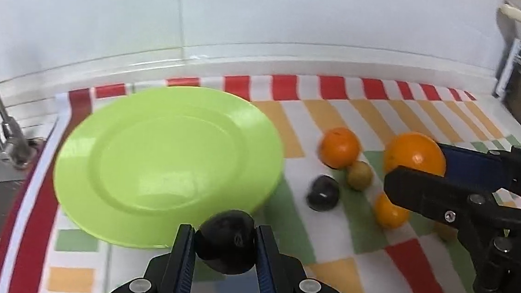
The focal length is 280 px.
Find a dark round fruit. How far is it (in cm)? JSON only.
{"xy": [223, 240], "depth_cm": 11.0}
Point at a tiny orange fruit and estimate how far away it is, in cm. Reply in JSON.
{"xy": [390, 217], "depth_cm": 19.8}
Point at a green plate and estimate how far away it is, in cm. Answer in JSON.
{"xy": [157, 160], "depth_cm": 26.7}
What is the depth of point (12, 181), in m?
0.273
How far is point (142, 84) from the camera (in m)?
0.340
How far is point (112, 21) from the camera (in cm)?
29.7
